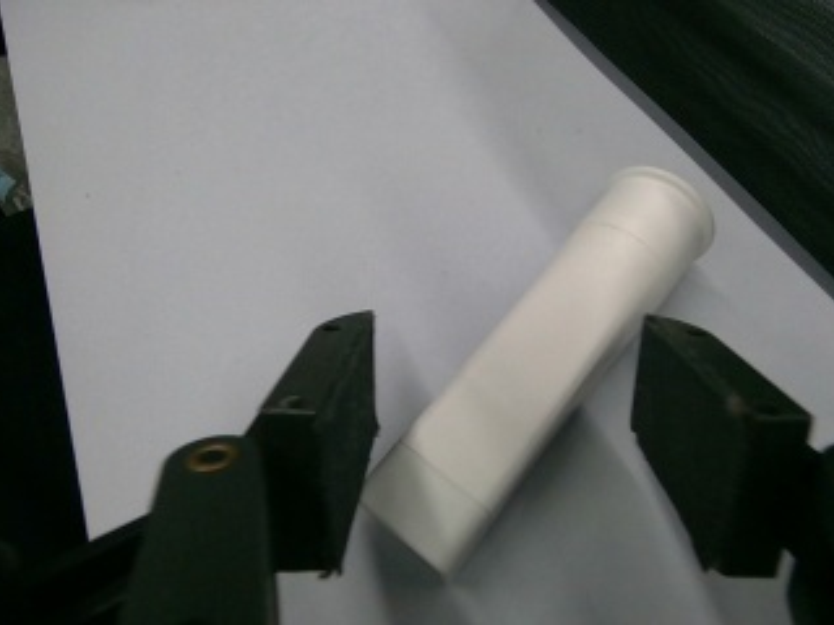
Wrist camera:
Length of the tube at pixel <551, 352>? about 0.088m
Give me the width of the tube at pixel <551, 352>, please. about 0.019m
